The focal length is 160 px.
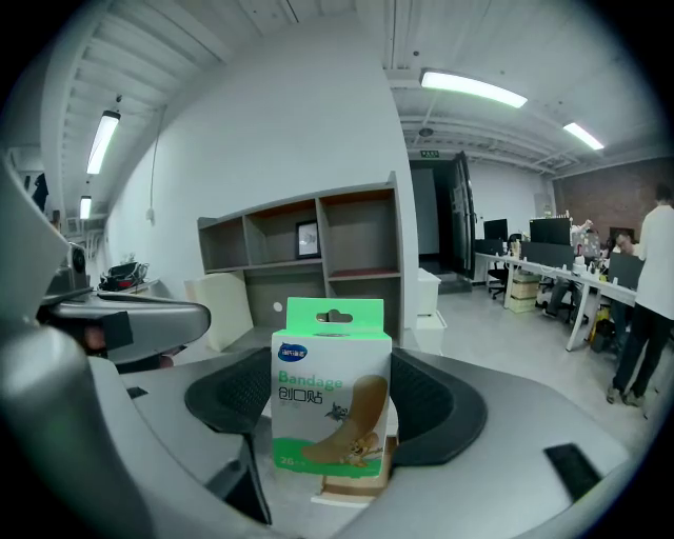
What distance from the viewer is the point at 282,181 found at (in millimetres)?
614

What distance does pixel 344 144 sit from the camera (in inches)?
21.29

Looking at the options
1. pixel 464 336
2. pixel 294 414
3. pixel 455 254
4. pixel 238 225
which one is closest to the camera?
pixel 294 414

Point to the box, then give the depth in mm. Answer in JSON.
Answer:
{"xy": [331, 395], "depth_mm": 76}

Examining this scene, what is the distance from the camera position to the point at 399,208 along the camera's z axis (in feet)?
1.488

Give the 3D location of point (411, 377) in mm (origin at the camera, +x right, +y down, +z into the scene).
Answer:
(36, 50, 62)

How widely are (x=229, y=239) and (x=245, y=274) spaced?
0.661 feet

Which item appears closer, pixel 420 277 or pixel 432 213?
pixel 420 277

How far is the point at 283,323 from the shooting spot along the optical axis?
0.766m

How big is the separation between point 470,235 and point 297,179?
302.6 centimetres

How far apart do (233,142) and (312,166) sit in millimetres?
503

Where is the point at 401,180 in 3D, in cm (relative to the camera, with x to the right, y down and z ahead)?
(25.7, -34.5, 53.5)

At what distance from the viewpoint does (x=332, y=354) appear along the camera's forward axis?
0.268 feet

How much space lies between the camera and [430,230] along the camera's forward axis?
302.7 cm

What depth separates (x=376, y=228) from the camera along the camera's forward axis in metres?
0.591

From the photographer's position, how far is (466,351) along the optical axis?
1204mm

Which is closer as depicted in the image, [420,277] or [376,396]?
[376,396]

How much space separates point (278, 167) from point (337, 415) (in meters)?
0.792
